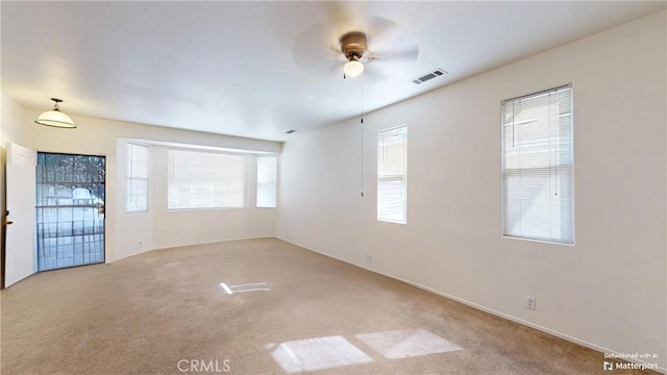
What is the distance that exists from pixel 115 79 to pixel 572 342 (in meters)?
5.40

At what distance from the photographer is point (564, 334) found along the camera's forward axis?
95.0 inches

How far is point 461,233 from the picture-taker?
3.22 metres

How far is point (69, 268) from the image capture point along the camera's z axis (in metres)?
4.55

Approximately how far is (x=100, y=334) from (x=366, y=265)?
3.43 meters

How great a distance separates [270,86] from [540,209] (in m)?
3.27

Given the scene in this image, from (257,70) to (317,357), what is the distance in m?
2.83

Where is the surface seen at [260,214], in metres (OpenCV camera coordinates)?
(-2.05, 0.74, 7.51)

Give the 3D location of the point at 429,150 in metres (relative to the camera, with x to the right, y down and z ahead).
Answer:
(1.28, -0.49, 3.58)

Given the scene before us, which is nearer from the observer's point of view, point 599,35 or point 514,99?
point 599,35

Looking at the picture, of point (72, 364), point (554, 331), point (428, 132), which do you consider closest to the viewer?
point (72, 364)

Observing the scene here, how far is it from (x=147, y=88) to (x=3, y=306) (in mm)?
2950

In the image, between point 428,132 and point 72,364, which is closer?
point 72,364

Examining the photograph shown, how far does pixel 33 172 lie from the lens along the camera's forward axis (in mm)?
4238

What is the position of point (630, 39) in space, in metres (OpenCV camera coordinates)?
(2.35, -1.18, 2.13)

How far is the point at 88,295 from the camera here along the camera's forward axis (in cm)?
339

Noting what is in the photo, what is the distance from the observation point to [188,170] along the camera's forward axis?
6520 mm

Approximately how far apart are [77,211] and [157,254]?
1.53 metres

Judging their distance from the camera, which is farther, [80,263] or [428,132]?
[80,263]

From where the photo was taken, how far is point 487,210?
118 inches

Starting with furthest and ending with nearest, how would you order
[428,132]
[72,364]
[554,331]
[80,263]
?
[80,263]
[428,132]
[554,331]
[72,364]

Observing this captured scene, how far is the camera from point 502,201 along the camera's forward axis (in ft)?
9.46

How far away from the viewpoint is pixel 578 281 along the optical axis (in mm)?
2350
